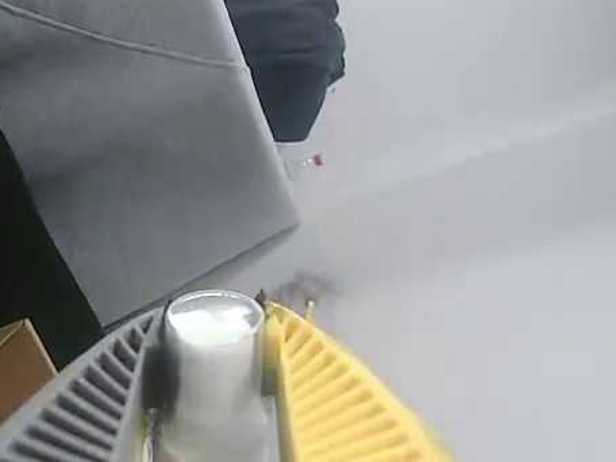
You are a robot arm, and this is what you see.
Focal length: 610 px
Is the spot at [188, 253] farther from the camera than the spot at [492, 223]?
no
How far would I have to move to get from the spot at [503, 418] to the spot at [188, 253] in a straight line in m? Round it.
0.7 m
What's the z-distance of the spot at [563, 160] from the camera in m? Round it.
1.9 m
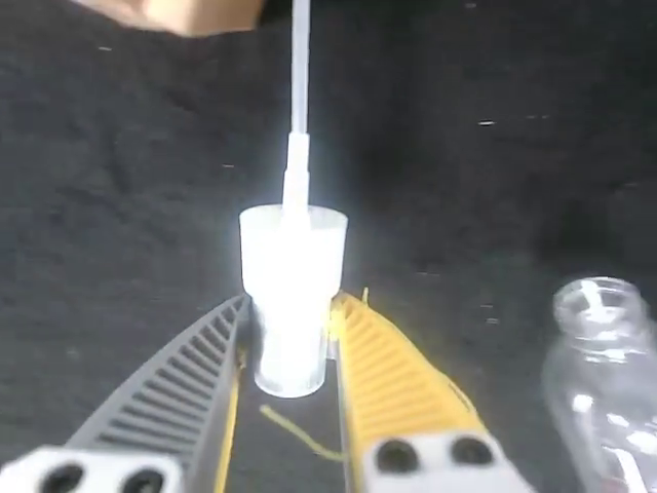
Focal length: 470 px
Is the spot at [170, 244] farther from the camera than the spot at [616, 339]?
yes
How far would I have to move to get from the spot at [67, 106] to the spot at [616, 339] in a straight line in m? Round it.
0.2 m
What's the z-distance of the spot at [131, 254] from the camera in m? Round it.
0.2 m
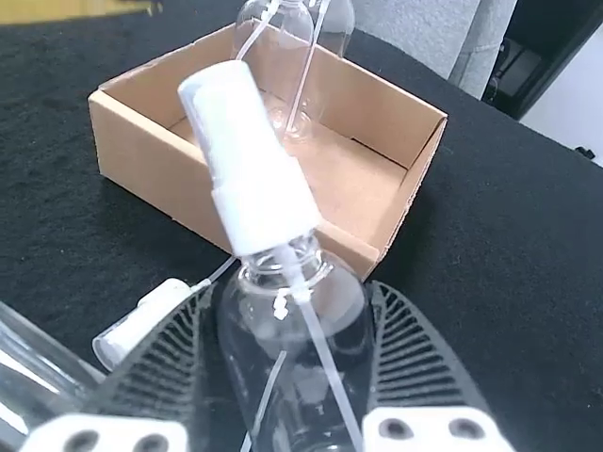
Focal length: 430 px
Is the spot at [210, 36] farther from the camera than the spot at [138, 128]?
yes
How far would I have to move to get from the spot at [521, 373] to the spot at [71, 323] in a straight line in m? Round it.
0.2 m
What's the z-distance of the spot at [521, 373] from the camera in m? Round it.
0.2 m
